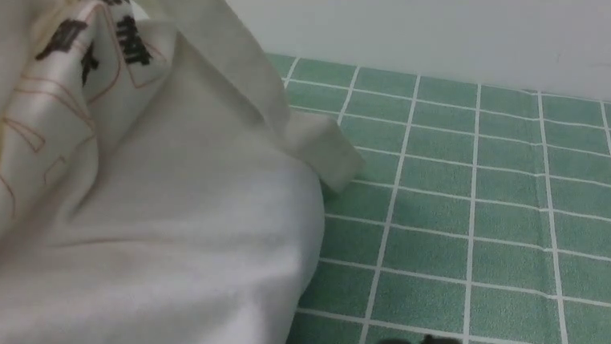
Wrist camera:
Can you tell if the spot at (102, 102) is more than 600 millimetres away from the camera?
No.

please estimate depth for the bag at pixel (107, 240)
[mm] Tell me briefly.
Approximately 284 millimetres.

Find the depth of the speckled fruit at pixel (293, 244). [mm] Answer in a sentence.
This photo doesn't show any speckled fruit.

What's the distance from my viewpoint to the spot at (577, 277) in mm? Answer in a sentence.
The camera is 381 millimetres from the spot at (577, 277).

